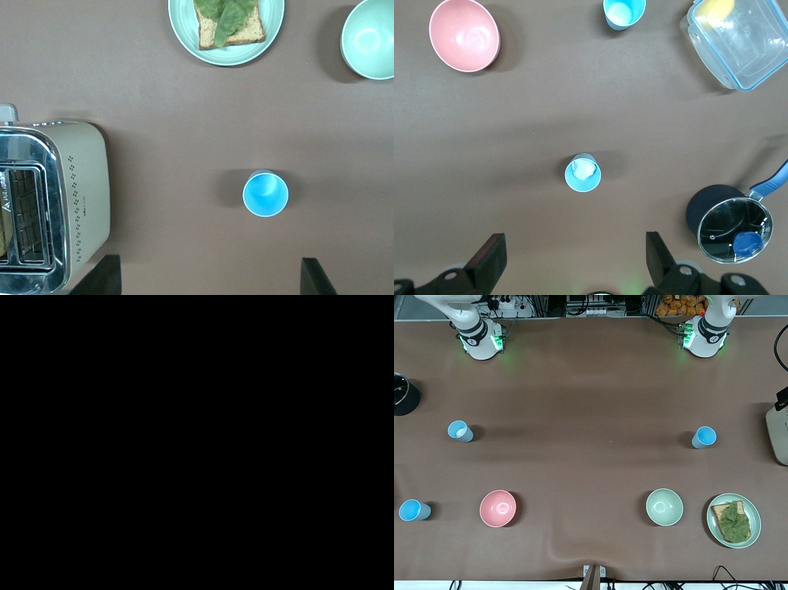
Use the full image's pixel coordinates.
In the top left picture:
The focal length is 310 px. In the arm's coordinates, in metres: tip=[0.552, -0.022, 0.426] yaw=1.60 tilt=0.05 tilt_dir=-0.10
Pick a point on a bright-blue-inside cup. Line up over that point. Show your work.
Bright-blue-inside cup: pixel (266, 193)
Where the gripper would land: (227, 160)
Offset right in the image: about 0.075 m
Offset up in the image: about -0.063 m
Image right, in the arm's axes = (cos(yaw), sin(yaw)) = (cos(1.60), sin(1.60)) = (-0.029, 1.000)
Image up, in the arm's axes = (-sin(yaw), cos(yaw)) = (-1.000, -0.029)
Move = offset right * image right + offset up * image up = 0.075 * (-0.029, 1.000) + (-0.063) * (-1.000, -0.029) = (0.061, 0.077) m
New position = tip + move = (0.552, -0.022) + (0.061, 0.077) = (0.613, 0.055) m
Distance to move = sqrt(0.061^2 + 0.077^2) = 0.098 m
Lined up already (within 0.02 m)? 0.098 >= 0.02, so no
